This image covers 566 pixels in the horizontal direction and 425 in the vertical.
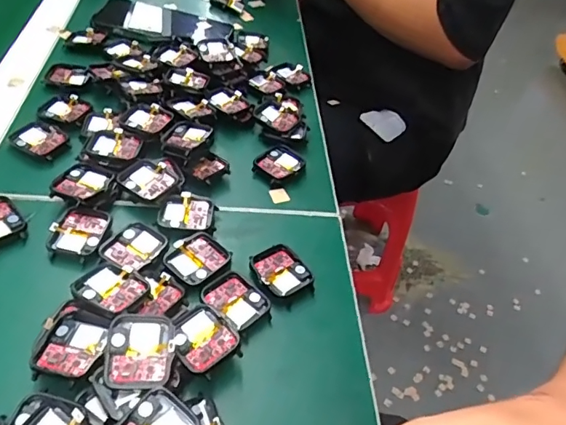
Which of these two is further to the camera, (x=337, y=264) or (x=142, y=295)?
(x=337, y=264)

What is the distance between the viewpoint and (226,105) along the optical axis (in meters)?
0.478

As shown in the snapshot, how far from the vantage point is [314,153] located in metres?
0.469

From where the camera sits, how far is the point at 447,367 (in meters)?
1.131

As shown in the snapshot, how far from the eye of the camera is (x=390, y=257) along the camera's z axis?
116.3cm

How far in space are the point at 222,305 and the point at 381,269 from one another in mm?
884

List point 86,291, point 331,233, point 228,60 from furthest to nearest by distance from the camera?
1. point 228,60
2. point 331,233
3. point 86,291

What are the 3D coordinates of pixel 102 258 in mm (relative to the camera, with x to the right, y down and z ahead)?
(-128, 33, 337)

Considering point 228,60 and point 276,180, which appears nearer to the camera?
point 276,180

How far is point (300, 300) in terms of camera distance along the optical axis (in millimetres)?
348

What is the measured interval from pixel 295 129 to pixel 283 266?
0.167 m

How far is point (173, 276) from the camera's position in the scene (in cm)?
33.7

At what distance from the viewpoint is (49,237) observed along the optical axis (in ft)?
1.135

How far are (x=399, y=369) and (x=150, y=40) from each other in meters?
0.897

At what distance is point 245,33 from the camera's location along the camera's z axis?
1.976ft

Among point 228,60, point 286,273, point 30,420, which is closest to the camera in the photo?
point 30,420

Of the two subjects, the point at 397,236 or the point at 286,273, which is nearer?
the point at 286,273

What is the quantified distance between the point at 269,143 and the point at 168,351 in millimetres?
243

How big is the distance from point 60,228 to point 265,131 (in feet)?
0.683

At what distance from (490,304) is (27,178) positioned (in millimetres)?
1223

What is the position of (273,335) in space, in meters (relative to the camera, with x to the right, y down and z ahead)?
(-0.007, 0.084, 0.329)

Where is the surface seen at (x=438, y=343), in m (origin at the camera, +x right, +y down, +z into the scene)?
(0.384, 0.323, 1.181)

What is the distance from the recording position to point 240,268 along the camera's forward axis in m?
0.360
